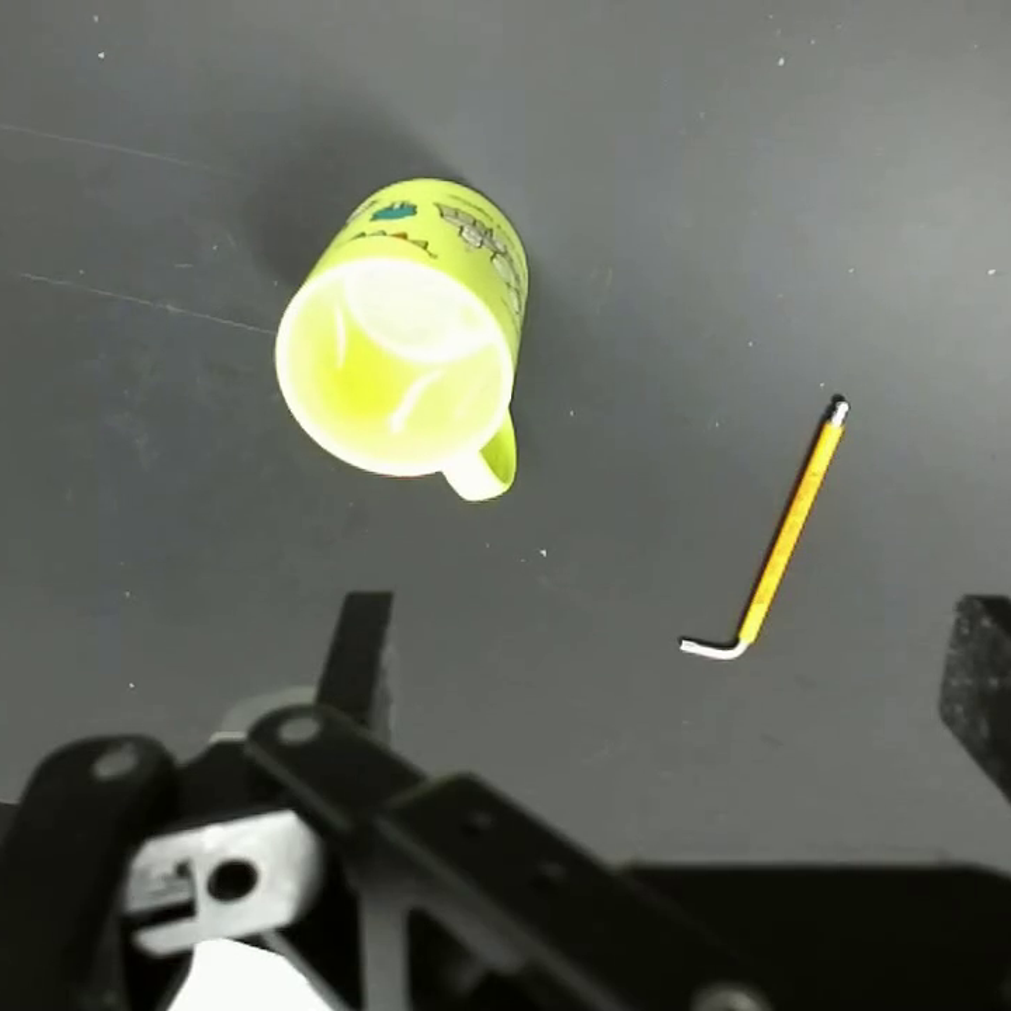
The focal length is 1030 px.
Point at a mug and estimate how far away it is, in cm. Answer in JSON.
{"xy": [402, 320], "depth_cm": 45.1}
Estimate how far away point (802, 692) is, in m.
0.56
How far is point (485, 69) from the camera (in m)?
0.40
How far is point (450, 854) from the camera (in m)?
0.09
